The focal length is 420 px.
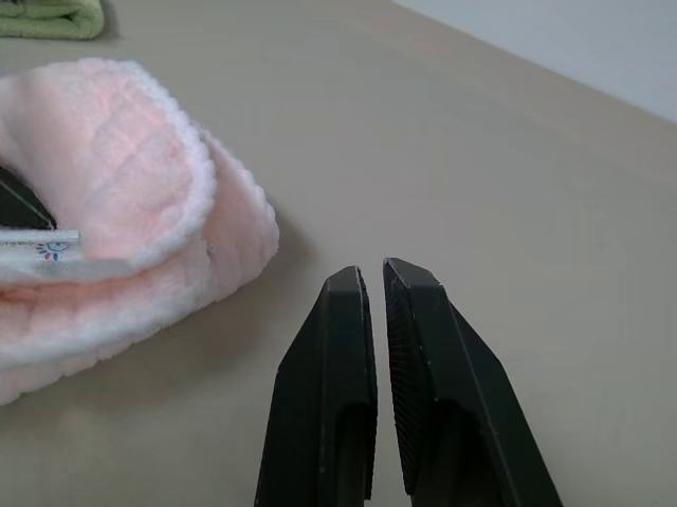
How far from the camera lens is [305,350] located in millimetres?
70

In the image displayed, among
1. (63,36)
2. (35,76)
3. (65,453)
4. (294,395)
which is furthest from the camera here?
(63,36)

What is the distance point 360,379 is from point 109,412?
125 millimetres

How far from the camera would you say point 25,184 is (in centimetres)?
18.4

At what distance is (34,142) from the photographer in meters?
0.187

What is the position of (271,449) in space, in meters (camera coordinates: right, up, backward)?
(-0.008, -0.027, -0.057)

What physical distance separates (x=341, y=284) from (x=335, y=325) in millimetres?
13

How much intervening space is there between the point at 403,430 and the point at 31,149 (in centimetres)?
20.4

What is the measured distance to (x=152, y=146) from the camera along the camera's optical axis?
16.5 centimetres

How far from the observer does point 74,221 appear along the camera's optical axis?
16.8 cm

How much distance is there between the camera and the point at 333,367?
0.209 feet

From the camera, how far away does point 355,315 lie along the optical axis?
0.073 m

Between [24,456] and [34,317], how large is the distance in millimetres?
46

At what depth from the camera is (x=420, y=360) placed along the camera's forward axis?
65 millimetres

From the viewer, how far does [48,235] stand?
0.163 metres

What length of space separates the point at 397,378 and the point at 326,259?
0.484 ft

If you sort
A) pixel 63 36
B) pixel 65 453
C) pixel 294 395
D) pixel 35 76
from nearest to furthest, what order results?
pixel 294 395 → pixel 65 453 → pixel 35 76 → pixel 63 36

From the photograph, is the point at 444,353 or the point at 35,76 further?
the point at 35,76

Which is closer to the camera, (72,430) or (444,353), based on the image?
(444,353)

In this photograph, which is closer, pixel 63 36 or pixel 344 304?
pixel 344 304

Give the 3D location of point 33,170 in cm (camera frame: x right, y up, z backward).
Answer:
(-13.5, 3.7, -18.6)

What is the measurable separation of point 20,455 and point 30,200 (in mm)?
101

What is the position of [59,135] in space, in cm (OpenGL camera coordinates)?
(-12.2, 5.3, -18.4)
